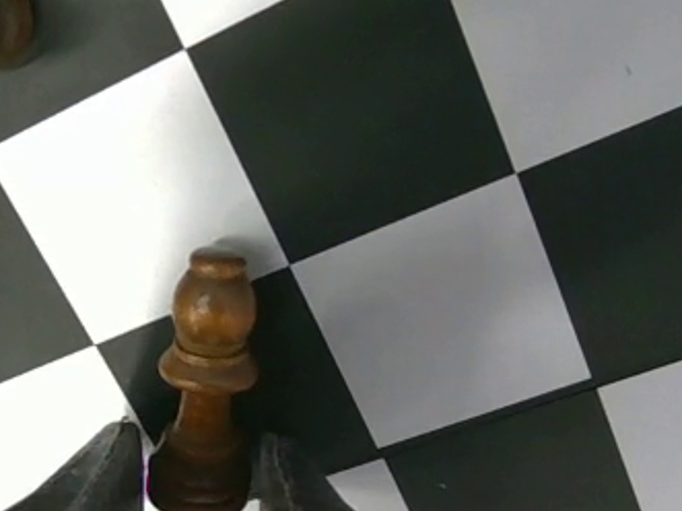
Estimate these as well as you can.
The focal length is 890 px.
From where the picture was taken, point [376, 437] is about 147 mm away.
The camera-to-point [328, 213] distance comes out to 134 mm.
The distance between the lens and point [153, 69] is 128 mm.
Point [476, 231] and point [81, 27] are 64 mm apart.
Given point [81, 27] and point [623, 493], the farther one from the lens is point [623, 493].
